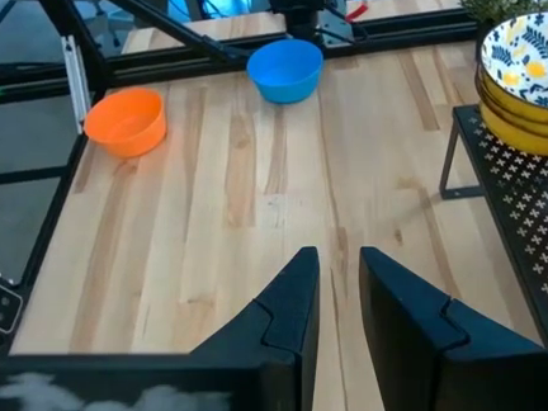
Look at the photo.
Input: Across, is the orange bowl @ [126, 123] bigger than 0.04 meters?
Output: Yes
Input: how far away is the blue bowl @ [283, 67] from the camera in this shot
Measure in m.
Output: 0.672 meters
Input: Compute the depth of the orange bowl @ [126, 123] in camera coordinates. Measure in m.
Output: 0.645 meters
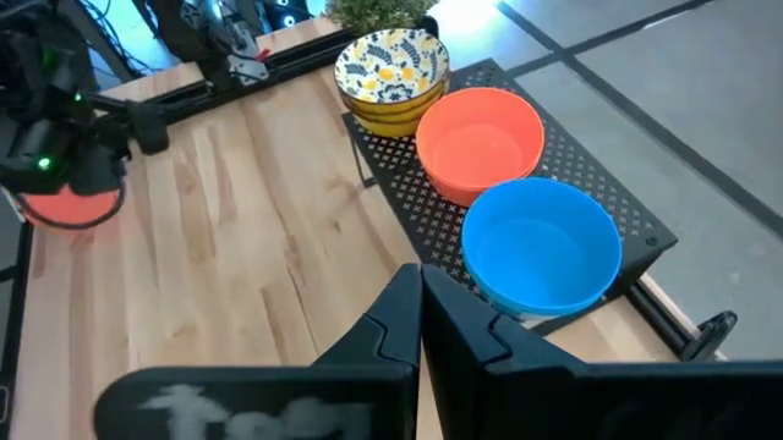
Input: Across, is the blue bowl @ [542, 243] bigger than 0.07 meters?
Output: Yes
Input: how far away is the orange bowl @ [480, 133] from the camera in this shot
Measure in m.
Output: 0.425 meters
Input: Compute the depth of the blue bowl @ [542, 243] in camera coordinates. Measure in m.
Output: 0.349 meters
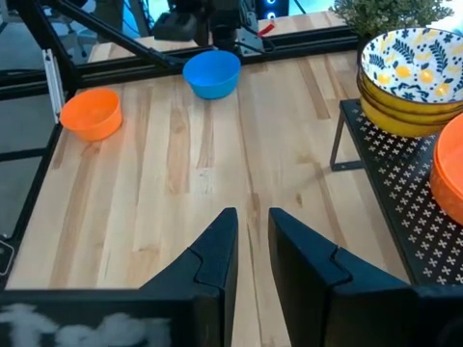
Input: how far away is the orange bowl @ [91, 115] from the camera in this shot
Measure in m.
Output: 0.645 meters
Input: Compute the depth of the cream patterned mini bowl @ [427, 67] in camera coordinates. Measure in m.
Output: 0.353 meters
